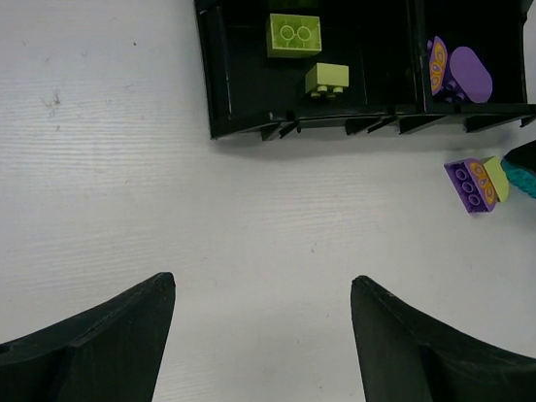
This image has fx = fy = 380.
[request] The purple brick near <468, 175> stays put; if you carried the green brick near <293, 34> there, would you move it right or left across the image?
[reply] Right.
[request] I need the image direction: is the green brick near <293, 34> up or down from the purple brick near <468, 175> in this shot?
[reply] Up.
